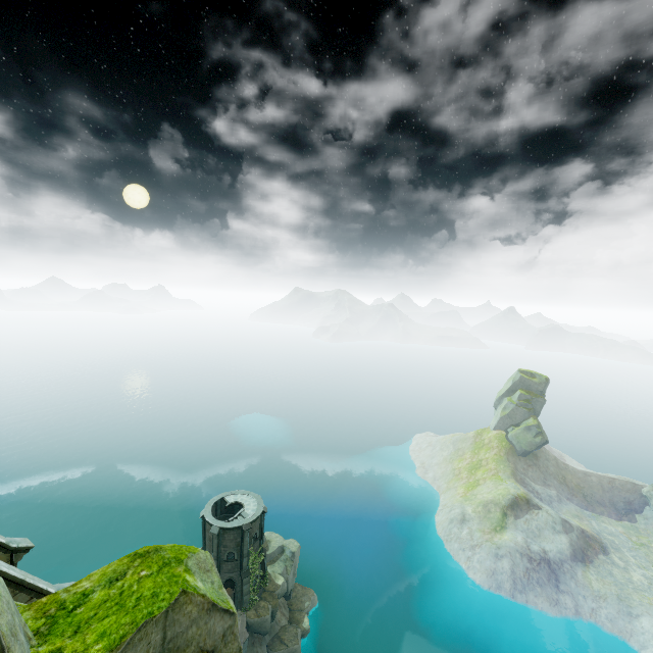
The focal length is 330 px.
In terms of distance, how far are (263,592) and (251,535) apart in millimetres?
8264

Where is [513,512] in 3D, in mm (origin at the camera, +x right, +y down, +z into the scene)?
(31163, 30993, 54344)

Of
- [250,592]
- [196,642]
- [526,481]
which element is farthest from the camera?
[526,481]

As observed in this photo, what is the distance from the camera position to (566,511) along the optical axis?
2370 inches

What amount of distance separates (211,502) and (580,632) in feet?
163

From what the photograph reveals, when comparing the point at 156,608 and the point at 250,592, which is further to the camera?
the point at 250,592

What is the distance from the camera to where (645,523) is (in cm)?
5828

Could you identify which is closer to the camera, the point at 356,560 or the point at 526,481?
the point at 356,560

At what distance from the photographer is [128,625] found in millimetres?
3352

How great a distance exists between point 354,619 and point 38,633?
5970 cm

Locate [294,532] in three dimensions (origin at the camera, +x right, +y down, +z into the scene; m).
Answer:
(-6.61, 42.31, 67.19)

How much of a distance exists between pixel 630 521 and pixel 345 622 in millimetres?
54210

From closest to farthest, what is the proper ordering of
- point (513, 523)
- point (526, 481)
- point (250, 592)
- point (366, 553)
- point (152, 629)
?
point (152, 629)
point (250, 592)
point (513, 523)
point (366, 553)
point (526, 481)

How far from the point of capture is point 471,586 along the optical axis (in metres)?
47.6

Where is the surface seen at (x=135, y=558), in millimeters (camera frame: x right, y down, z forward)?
(-2497, 3030, 4262)

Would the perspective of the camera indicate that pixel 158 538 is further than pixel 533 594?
Yes

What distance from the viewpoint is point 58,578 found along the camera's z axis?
4997 centimetres

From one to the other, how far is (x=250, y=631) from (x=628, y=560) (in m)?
56.4

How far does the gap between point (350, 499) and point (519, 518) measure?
1457 inches

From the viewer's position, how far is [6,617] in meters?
2.61

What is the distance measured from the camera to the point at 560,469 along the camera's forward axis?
224 feet

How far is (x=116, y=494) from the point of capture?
7806cm

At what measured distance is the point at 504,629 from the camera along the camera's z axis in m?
42.6
